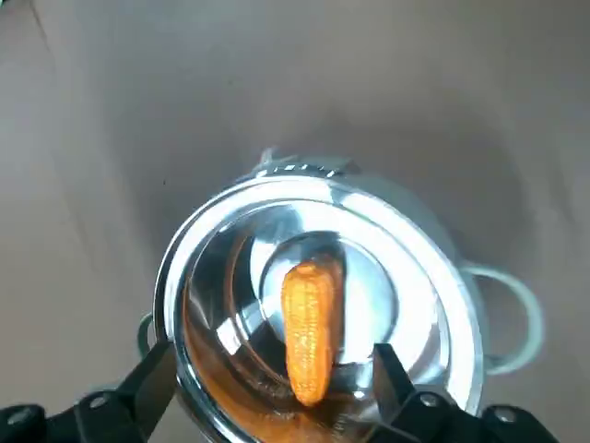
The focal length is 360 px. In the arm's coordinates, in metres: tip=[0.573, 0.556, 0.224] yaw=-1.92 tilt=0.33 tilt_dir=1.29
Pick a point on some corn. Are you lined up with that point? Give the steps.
Corn: at (308, 329)
Going straight down, the gripper lands at: (350, 259)
Error right in the image ≈ -0.027 m
Error up in the image ≈ -0.051 m
Image right, in the arm's axes = (cos(yaw), sin(yaw)) = (cos(-1.92), sin(-1.92)) = (-0.342, -0.940)
Image up, in the arm's axes = (-sin(yaw), cos(yaw)) = (0.940, -0.342)
Move = error right * image right + error up * image up = -0.027 * (-0.342, -0.940) + (-0.051) * (0.940, -0.342) = (-0.039, 0.043) m
Goal = tip + move = (0.573, 0.556) + (-0.039, 0.043) = (0.534, 0.599) m
Length of the move = sqrt((-0.039)^2 + 0.043^2) = 0.058 m
Lined up (within 0.02 m)? 0.058 >= 0.02, so no
